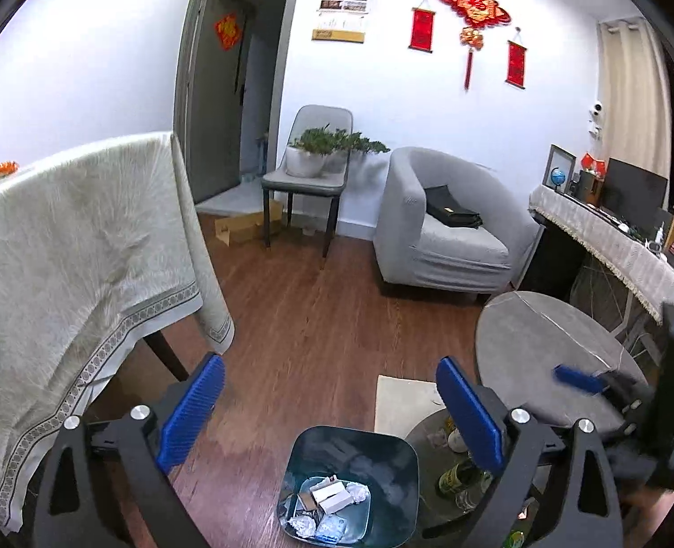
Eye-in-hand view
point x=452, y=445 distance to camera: 52.5 cm
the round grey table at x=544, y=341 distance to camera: 33.3 cm
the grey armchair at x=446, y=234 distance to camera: 110.4 cm
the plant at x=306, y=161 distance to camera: 126.3 cm
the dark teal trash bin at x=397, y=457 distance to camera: 43.1 cm
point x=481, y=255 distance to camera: 109.5 cm
